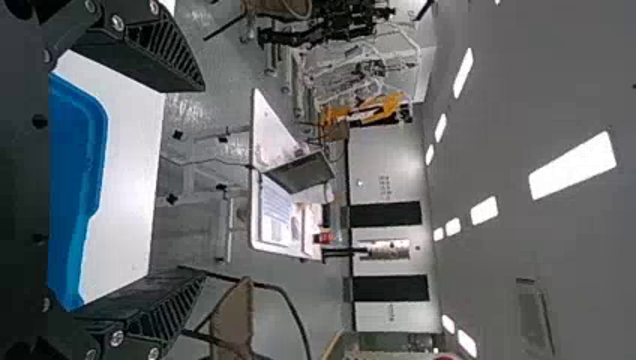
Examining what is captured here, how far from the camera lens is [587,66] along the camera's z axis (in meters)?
2.517

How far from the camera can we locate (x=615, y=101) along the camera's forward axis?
7.389 feet

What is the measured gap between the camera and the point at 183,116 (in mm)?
1955

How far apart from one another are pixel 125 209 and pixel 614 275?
3.110m

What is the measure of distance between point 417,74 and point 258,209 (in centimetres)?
639.5

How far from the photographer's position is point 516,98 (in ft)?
12.312

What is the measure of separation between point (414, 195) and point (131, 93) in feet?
28.951

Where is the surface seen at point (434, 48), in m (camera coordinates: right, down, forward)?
(2.206, -2.580, 6.443)

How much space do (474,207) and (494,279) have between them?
1195mm

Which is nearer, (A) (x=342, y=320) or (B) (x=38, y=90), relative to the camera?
(B) (x=38, y=90)

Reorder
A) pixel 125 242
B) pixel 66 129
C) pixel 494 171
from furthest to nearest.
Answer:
pixel 494 171, pixel 125 242, pixel 66 129

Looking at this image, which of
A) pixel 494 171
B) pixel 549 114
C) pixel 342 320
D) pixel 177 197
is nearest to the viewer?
pixel 177 197

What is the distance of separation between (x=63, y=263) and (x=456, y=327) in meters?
8.233

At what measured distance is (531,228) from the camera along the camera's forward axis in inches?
139.90

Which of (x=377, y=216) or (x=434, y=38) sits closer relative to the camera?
(x=434, y=38)

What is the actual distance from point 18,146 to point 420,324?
33.233ft

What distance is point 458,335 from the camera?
7068mm

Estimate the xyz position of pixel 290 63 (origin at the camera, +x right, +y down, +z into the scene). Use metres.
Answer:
(-0.433, -1.511, 4.282)

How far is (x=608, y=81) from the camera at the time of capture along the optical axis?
230.8 centimetres

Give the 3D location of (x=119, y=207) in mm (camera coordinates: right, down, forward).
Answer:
(-289, 42, 459)

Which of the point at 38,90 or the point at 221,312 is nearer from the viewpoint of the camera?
the point at 38,90

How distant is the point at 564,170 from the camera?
2719 mm

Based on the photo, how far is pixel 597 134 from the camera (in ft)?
7.989
